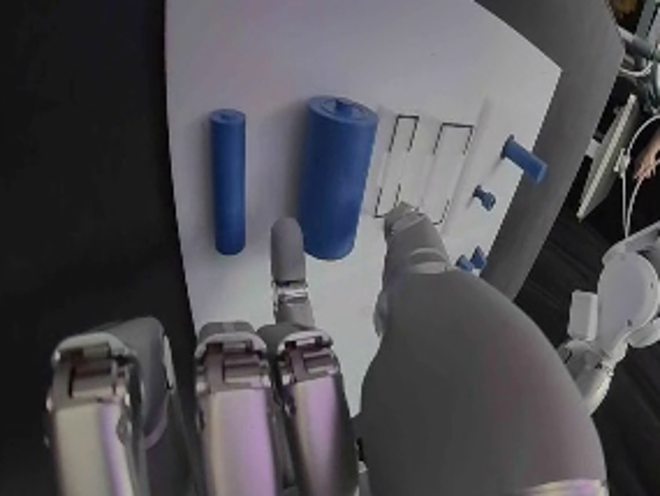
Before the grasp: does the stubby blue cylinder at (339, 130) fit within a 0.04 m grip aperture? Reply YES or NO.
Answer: YES
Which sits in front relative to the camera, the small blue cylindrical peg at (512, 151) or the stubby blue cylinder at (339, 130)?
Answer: stubby blue cylinder
